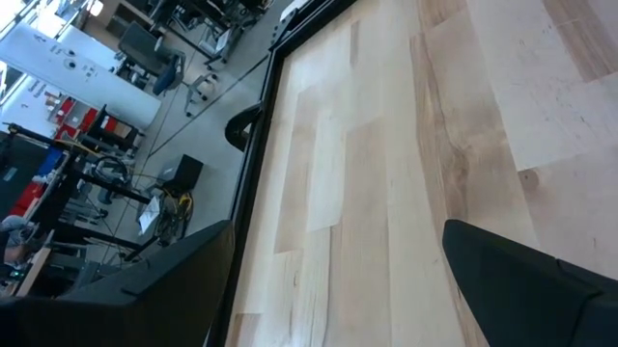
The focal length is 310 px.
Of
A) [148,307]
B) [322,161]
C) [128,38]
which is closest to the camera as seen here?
[148,307]

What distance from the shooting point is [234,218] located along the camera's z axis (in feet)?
1.199

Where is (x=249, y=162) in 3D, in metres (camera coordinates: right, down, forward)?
(-0.080, -0.018, 0.403)

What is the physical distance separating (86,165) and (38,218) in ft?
1.974

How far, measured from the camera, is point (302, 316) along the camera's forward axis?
24.9cm

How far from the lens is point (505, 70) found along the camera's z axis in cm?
21.7

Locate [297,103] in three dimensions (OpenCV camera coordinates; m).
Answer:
(-0.018, -0.096, 0.413)

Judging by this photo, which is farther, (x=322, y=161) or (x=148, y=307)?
(x=322, y=161)

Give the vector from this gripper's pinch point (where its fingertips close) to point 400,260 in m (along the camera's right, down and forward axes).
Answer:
(0.049, 0.038, 0.101)

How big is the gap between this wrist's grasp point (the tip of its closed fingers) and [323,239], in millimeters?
165

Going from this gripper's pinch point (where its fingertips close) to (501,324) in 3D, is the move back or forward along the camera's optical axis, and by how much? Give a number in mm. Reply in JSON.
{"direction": "back", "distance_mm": 31}

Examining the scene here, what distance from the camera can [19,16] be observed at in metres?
4.762

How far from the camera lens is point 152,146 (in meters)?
5.057

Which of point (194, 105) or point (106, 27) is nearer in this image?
point (194, 105)

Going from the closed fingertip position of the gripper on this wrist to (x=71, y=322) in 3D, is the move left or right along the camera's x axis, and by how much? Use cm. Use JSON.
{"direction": "left", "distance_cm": 4.4}

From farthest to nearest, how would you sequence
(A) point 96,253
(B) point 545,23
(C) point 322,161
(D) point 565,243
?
(A) point 96,253, (C) point 322,161, (B) point 545,23, (D) point 565,243

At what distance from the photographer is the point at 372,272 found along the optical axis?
22.2cm

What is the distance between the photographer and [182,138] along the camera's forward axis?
410.1 centimetres

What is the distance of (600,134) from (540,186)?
0.124 ft

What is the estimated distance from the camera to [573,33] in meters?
0.194

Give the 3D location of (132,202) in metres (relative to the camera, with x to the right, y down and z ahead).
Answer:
(-2.139, 0.318, 3.717)

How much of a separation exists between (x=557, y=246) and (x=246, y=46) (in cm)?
420.8

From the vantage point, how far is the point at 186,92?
482.1 centimetres

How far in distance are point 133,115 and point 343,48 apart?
636.7 centimetres

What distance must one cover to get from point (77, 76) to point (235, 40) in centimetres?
303.2

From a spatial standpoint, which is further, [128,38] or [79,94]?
[79,94]

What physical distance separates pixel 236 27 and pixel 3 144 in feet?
9.513
